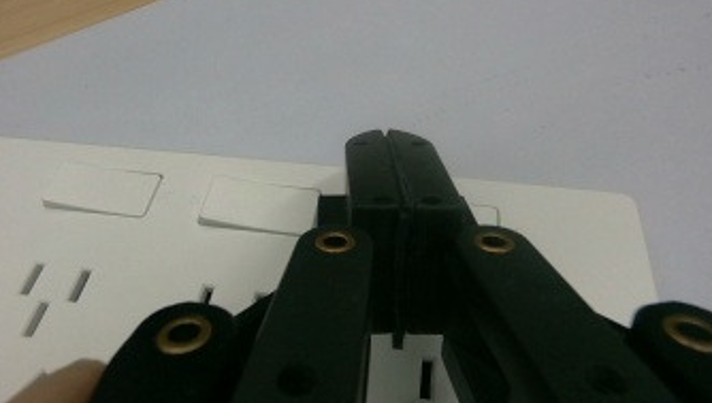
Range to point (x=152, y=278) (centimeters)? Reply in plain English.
From the viewpoint of this photo, point (x=152, y=278) is 11 cm away.
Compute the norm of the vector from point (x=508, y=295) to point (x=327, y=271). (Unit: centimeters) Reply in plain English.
From point (x=508, y=295) to point (x=327, y=271) it is 3 cm.
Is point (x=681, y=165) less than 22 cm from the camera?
Yes
